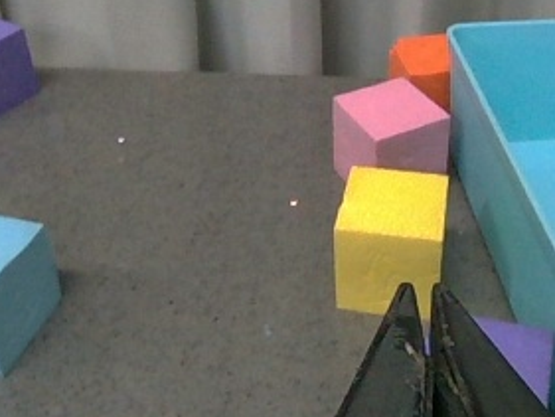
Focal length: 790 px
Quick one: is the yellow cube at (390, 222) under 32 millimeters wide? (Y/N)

N

